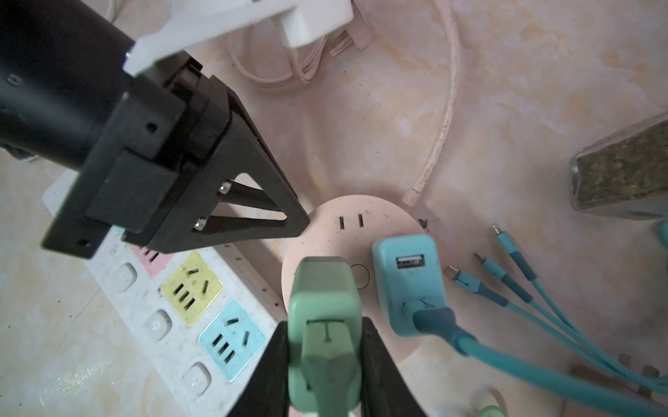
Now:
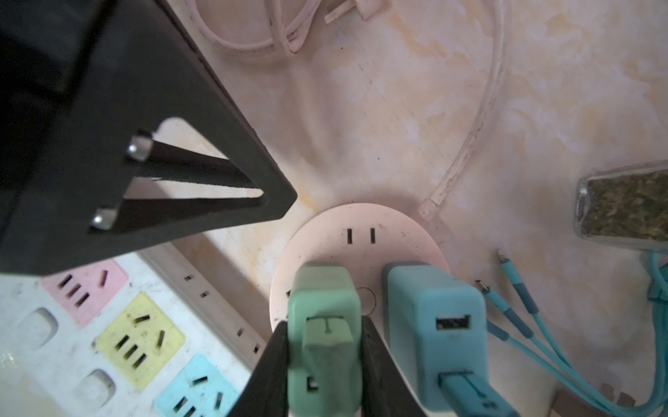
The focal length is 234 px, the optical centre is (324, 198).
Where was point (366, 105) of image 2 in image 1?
[365, 111]
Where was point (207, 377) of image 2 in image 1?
[237, 319]
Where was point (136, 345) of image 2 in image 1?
[188, 291]
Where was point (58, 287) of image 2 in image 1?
[140, 248]
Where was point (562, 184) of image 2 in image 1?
[553, 163]
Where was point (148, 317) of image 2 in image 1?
[197, 270]
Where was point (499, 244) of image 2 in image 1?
[495, 219]
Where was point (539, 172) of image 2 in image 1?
[527, 154]
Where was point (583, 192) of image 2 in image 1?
[575, 169]
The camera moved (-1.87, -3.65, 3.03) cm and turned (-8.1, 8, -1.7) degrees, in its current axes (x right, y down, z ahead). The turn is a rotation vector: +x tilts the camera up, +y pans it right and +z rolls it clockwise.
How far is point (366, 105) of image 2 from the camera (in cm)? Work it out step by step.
Same point in image 1: (365, 111)
Lens distortion: small
Without the rotation = (365, 111) rotated by (8.1, -8, 1.7) degrees = (337, 74)
Disparity in y = 74 − 105 = -31 px
Pixels from centre = 74 − 198 = -124 px
Depth = (focal length × move down − pixels from centre × move ahead) / disparity = (234 × (-3.65) − (-124) × 3.03) / (-31) = (-854.1 − (-375.72)) / (-31) = -478.38 / (-31) = 15.4 cm
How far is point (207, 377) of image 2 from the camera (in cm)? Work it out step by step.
Same point in image 1: (237, 319)
Lens distortion: small, but non-square pixels can throw off triangulation
Depth by eye ≈ 12.0 cm
